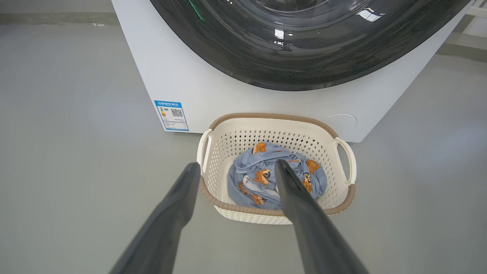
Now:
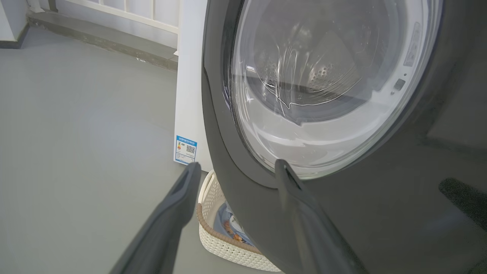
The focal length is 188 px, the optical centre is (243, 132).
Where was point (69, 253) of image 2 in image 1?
[82, 258]
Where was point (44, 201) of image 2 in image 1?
[39, 212]
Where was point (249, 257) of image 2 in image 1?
[274, 219]
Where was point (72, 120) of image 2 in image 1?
[42, 116]
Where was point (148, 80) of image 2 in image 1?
[113, 45]
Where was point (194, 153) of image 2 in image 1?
[183, 117]
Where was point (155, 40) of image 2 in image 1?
out of view
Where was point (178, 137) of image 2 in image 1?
[156, 102]
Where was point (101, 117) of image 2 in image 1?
[72, 103]
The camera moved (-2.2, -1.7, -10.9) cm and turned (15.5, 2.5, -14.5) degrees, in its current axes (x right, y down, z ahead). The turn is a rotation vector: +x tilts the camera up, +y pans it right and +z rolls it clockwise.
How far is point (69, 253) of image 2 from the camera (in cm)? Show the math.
Same point in image 1: (82, 258)
Lens distortion: too large to triangulate
Estimated depth: about 37.8 cm
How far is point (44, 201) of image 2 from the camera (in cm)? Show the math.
Same point in image 1: (39, 212)
Lens distortion: too large to triangulate
Estimated depth: about 43.5 cm
